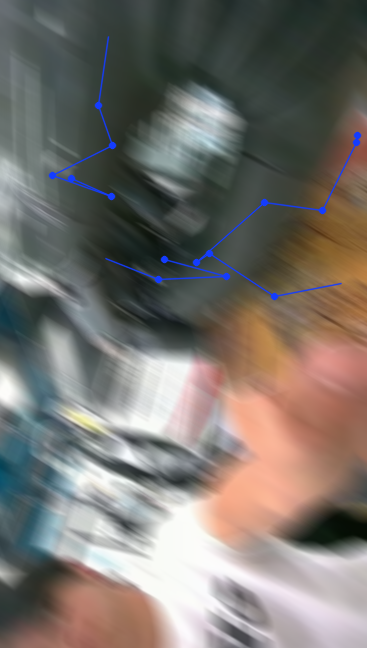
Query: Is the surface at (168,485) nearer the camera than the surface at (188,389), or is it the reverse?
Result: The surface at (168,485).
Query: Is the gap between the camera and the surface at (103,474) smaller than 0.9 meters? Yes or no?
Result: No.
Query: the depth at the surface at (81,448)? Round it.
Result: 1.9 meters.
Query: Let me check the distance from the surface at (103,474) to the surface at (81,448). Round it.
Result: 0.2 meters.
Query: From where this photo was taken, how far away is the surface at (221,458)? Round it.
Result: 1.7 meters.
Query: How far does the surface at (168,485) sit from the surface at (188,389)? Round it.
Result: 5.3 meters.
